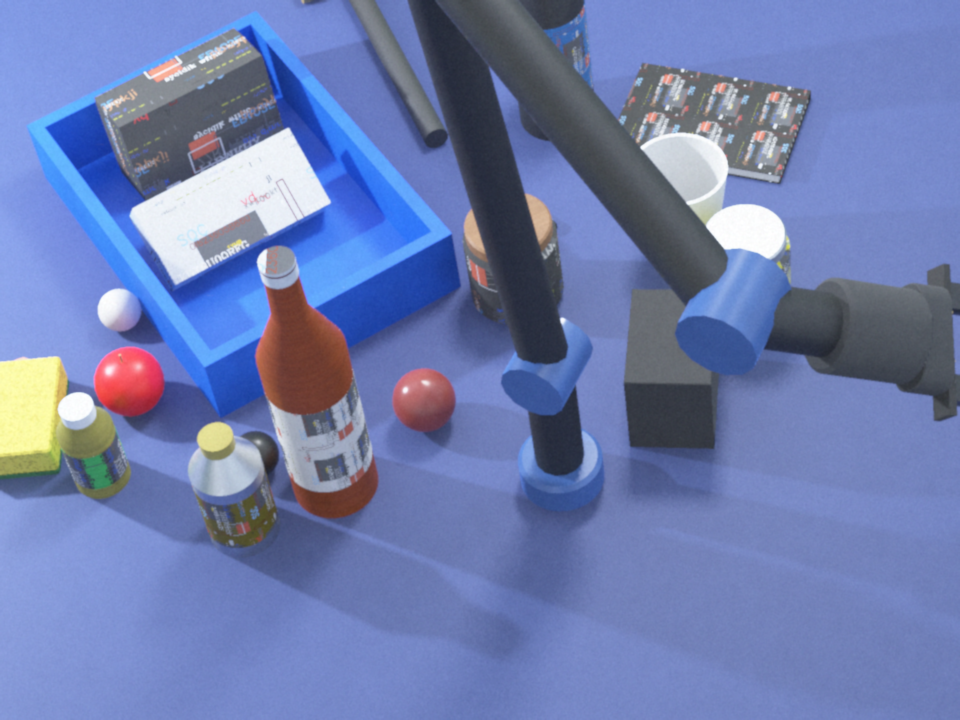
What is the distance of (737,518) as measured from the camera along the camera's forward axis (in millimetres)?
2004

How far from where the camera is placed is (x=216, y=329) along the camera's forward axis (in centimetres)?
219.9

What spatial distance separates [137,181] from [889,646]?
2.859 feet

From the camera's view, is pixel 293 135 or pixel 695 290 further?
pixel 293 135

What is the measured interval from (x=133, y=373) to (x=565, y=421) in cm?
41.5

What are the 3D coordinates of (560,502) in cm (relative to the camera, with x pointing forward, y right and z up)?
(201.4, 6.9, -12.3)

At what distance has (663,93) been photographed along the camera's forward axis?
2317 mm

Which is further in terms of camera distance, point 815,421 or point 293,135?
point 293,135

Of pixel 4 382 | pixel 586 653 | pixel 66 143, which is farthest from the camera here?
pixel 66 143

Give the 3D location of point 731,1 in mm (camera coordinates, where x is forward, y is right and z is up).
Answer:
(2406, 259, 369)

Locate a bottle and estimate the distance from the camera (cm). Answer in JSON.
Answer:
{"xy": [313, 397], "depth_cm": 191.9}

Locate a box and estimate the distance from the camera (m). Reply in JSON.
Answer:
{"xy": [665, 379], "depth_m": 1.990}

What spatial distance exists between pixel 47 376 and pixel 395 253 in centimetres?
33.8

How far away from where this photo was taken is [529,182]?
2.278 metres

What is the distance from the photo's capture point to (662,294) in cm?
204.9

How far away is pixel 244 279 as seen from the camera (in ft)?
7.333

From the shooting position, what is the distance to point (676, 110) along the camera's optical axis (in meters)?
2.300

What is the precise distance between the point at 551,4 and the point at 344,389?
0.459 metres

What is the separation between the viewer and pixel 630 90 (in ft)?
7.627
